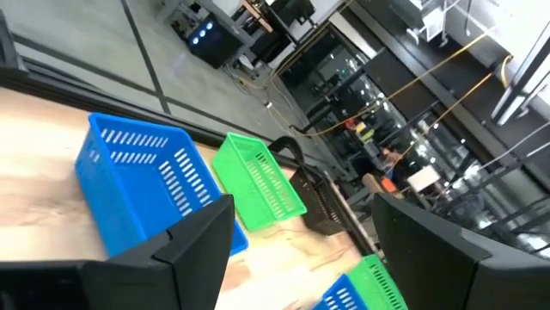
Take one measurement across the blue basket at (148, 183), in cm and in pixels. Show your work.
Actual span ≈ 12.3 cm
Edge pixels: (84, 196), (190, 137)
Span in the image = √((190 - 84)² + (196 - 137)²) = 121 px
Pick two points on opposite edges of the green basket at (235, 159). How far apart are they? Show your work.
Actual span ≈ 15.2 cm
Edge pixels: (228, 132), (277, 220)
Span in the image = √((277 - 228)² + (220 - 132)²) = 101 px
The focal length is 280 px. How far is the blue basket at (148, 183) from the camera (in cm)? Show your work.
Distance from the camera = focal length × actual span / span in the image = 280 × 12.3 / 121 = 28.5 cm
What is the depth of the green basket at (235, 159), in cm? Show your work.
Distance from the camera = focal length × actual span / span in the image = 280 × 15.2 / 101 = 42.1 cm
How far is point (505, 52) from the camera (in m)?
3.943
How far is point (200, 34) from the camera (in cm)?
335.2
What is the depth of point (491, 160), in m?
3.994
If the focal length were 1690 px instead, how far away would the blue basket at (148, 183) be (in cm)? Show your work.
Distance from the camera = focal length × actual span / span in the image = 1690 × 12.3 / 121 = 171.8 cm
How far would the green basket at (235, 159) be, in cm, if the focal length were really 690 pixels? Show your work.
Distance from the camera = focal length × actual span / span in the image = 690 × 15.2 / 101 = 103.8 cm
